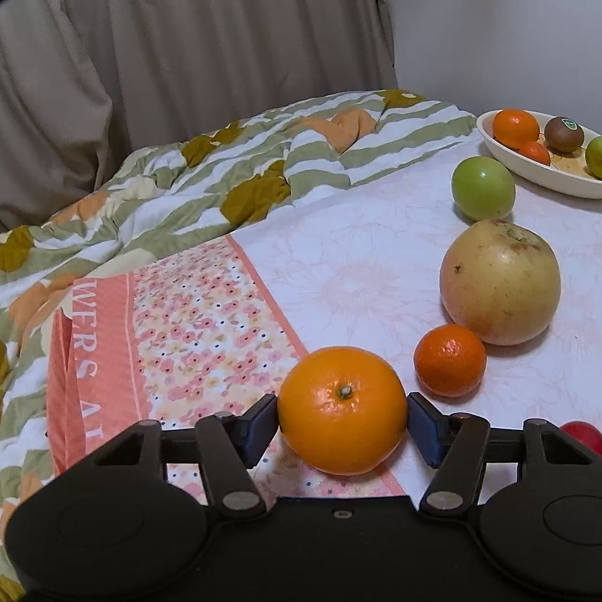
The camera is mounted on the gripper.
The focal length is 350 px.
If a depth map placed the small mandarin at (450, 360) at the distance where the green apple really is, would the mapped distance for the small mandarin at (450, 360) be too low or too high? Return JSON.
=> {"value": "too high"}
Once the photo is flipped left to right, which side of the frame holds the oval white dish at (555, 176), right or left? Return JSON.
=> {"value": "left"}
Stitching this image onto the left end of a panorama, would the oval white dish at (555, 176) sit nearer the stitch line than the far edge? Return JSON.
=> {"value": "yes"}
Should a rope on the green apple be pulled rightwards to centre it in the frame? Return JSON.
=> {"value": "no"}
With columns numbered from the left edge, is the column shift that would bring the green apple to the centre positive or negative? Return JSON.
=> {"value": "negative"}
